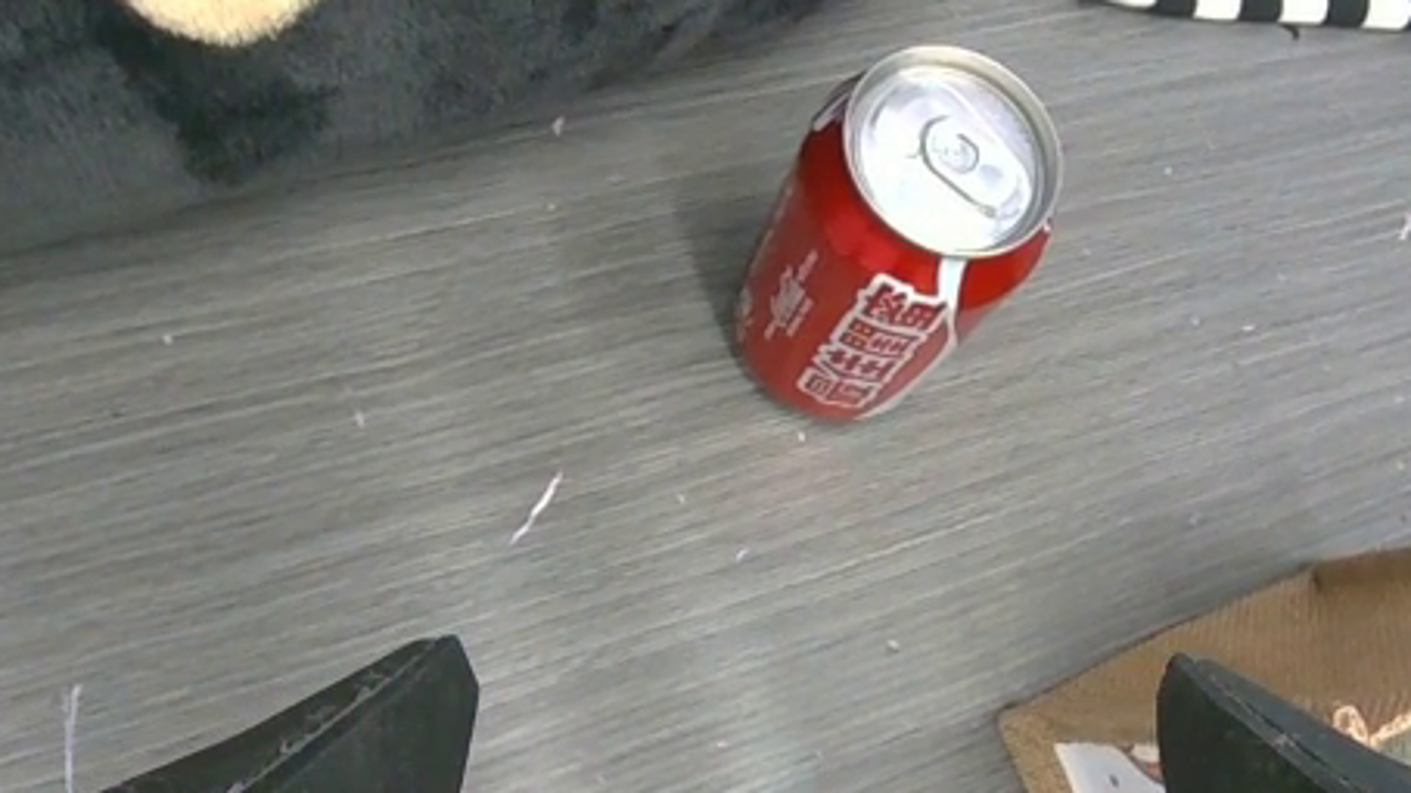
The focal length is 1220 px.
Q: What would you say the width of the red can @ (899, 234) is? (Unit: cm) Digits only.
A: 6.1
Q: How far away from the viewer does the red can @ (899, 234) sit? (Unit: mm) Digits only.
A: 276
